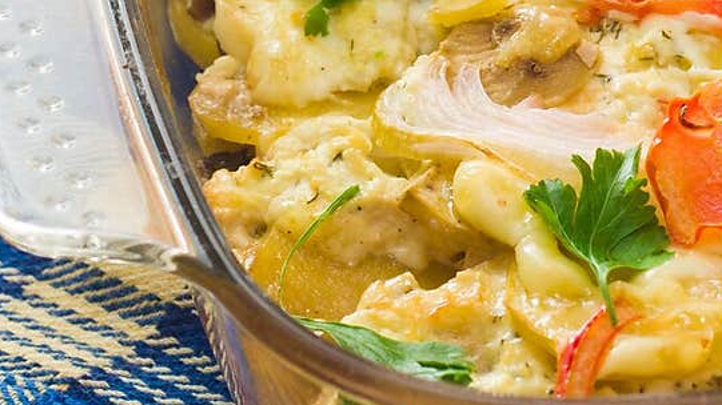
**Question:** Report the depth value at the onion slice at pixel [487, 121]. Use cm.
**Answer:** 58.1 cm.

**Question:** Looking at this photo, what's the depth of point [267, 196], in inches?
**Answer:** 22.6 in.

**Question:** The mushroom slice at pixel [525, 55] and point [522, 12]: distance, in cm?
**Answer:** 0.9 cm.

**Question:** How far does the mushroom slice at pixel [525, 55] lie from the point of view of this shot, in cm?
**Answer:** 59.3 cm.

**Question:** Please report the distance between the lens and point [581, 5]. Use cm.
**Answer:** 60.1 cm.

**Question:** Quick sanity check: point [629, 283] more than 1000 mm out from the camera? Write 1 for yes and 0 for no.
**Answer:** 0

